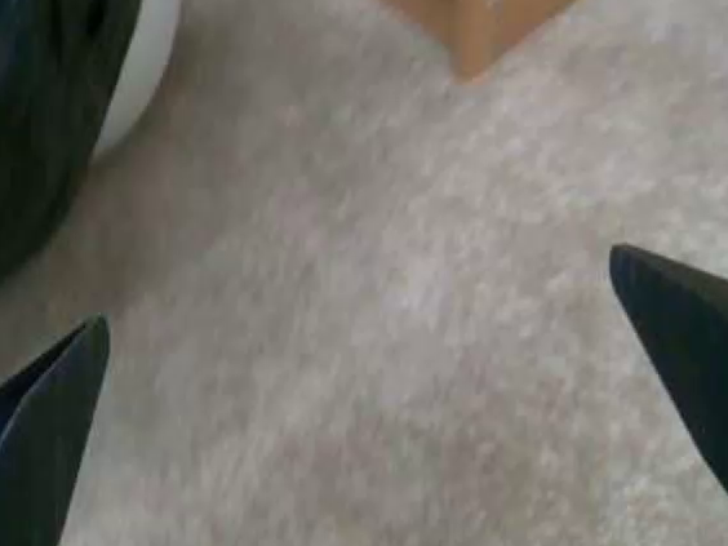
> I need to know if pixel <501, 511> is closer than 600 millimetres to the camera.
yes
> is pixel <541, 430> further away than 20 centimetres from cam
yes
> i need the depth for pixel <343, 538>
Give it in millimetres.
approx. 274 millimetres
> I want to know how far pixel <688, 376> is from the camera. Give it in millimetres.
approx. 113 millimetres
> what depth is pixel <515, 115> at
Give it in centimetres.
approx. 40.5 centimetres
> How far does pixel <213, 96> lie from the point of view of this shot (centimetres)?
approx. 42.0 centimetres
